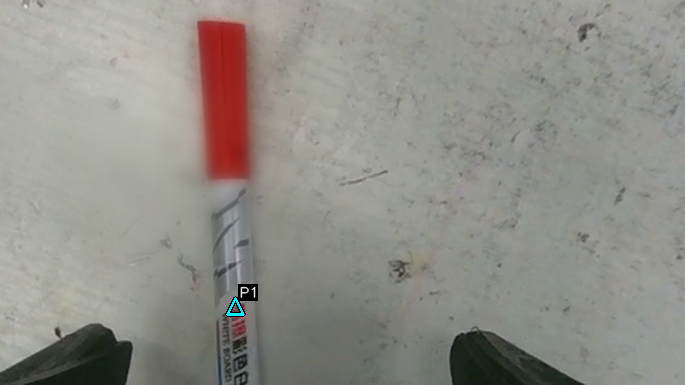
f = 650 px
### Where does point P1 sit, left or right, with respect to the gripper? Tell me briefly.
Left, judging by the image.

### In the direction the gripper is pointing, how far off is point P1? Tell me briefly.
20 millimetres in the pointing direction.

